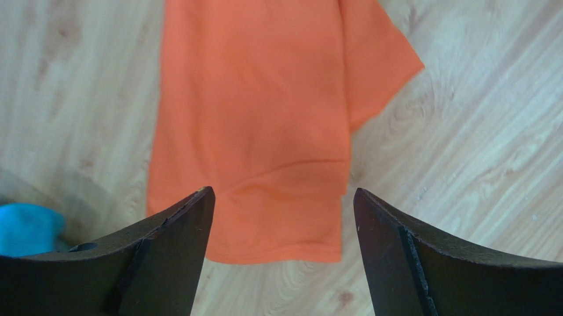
Moving straight along its axis, the tool tip reaches the level of the orange t-shirt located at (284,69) after 6 in.
